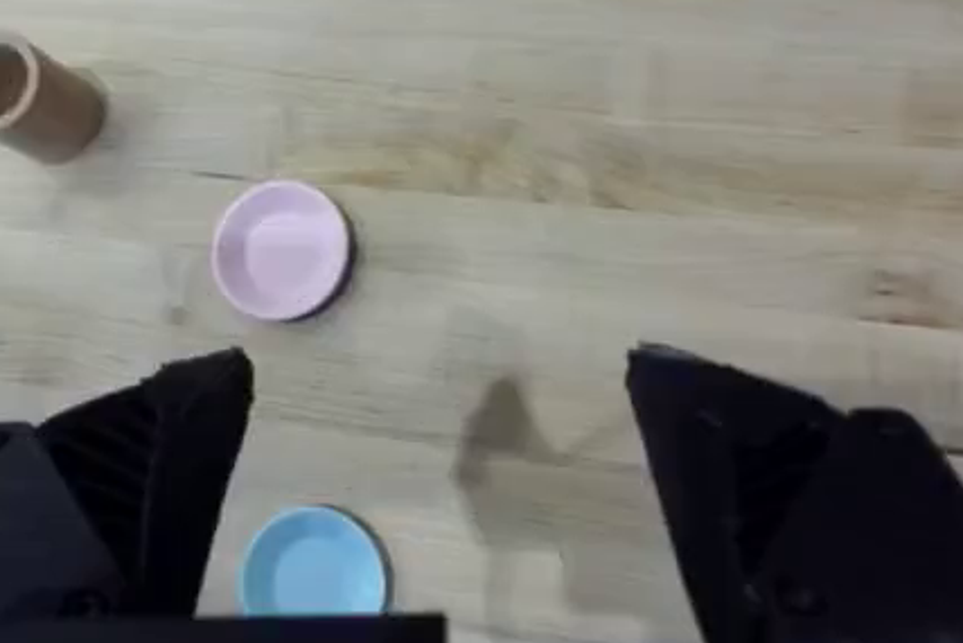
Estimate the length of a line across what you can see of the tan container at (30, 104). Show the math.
Actual size ≈ 5.4 cm
Edge pixels: (1, 141), (53, 59)
Size in the image = √((53 − 1)² + (141 − 59)²) = 97 px
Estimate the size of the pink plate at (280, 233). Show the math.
Actual size ≈ 7.8 cm
Edge pixels: (281, 181), (281, 319)
Size in the image = 319 − 181 = 138 px
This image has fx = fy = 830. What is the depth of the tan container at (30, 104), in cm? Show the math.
Depth = focal length × actual size ÷ size in the image = 830 × 5.4 ÷ 97 = 46.2 cm
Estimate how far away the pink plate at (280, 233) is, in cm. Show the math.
Depth = focal length × actual size ÷ size in the image = 830 × 7.8 ÷ 138 = 46.9 cm
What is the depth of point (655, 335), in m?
0.425
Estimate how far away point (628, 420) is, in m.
0.421
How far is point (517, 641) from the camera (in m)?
0.416
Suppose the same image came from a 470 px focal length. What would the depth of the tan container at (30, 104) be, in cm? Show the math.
Depth = focal length × actual size ÷ size in the image = 470 × 5.4 ÷ 97 = 26.2 cm
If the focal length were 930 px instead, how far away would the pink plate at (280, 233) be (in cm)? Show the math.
Depth = focal length × actual size ÷ size in the image = 930 × 7.8 ÷ 138 = 52.6 cm
